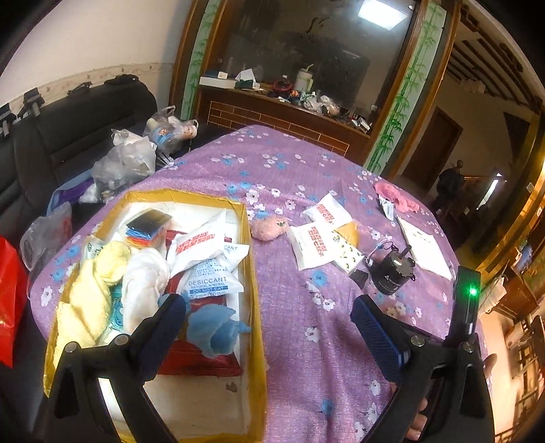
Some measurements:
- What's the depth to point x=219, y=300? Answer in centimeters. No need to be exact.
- 19 centimeters from the camera.
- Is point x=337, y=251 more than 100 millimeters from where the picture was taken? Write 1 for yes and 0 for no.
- 1
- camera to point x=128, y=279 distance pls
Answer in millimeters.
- Its depth is about 146 millimeters.
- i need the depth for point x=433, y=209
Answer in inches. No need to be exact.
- Roughly 101 inches.
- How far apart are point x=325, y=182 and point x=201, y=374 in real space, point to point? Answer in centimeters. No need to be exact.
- It comes to 53 centimeters.
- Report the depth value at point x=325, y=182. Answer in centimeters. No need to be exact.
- 55 centimeters, roughly.
